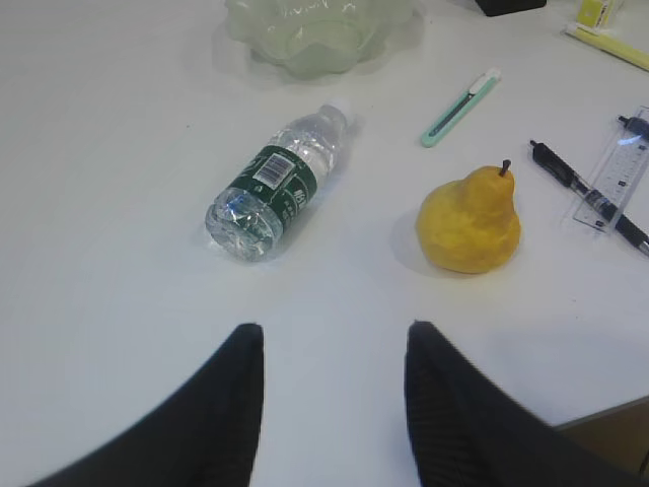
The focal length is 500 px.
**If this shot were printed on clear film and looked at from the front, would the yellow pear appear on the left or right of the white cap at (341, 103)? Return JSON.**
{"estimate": "right"}

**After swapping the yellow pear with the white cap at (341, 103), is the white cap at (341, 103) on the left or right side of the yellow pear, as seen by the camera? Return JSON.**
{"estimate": "right"}

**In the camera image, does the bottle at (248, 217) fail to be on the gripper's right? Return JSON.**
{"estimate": "yes"}

